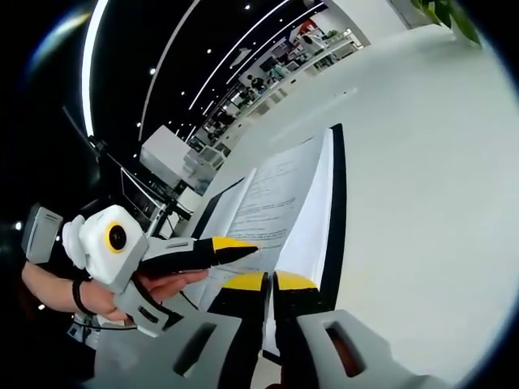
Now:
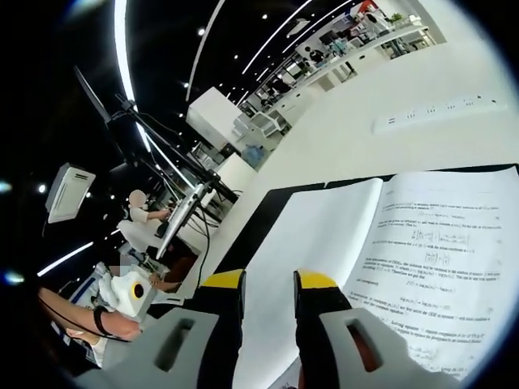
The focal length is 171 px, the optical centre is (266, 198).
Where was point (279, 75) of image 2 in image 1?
[224, 107]
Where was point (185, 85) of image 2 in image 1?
[137, 125]
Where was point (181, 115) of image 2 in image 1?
[135, 155]
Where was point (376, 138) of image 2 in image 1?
[264, 150]
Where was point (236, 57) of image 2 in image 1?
[183, 93]
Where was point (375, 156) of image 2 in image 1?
[260, 160]
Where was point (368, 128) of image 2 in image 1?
[264, 145]
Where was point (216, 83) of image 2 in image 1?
[165, 121]
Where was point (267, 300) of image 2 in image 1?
hidden
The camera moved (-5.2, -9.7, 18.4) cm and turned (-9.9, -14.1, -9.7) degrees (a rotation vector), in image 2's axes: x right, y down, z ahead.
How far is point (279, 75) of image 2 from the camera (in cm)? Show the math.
Same point in image 1: (224, 107)
Lens distortion: too large to triangulate
Depth by eye ≈ 421.7 cm
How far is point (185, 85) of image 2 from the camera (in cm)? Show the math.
Same point in image 1: (137, 125)
Lens distortion: too large to triangulate
Depth by eye ≈ 300.1 cm
